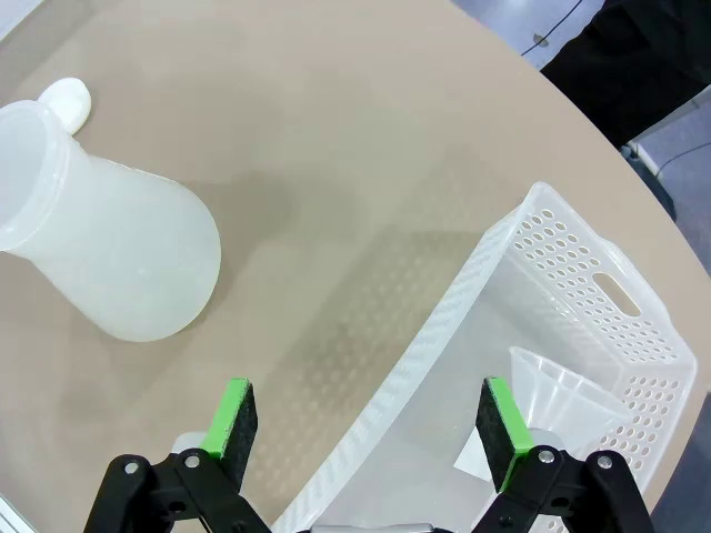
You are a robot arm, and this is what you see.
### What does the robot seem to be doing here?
It seems to be handling plastic containers at a table, perhaps moving them into or out of a basket.

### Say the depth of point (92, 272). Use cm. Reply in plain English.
That's 13.2 cm.

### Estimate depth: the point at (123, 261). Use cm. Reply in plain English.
Maybe 14.6 cm.

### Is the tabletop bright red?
No, it's beige.

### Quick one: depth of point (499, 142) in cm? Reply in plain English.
30.3 cm from the camera.

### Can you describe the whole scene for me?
A translucent white plastic container and a white perforated basket sit on a beige tabletop with a curved edge. The basket holds a clear plastic cup and some other items, and two black gripper fingers with green edges reach in from the bottom. Part of a person in dark clothing and a bluish floor can be seen beyond the table.

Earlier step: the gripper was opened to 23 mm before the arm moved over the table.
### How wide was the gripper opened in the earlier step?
It was opened to 23 mm.

